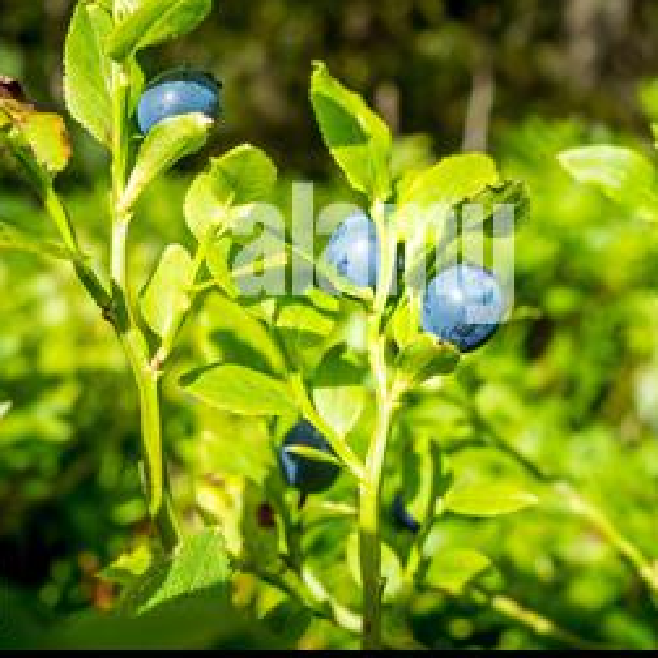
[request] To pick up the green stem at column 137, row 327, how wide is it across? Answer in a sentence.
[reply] The green stem at column 137, row 327 has a width of 2 millimeters.
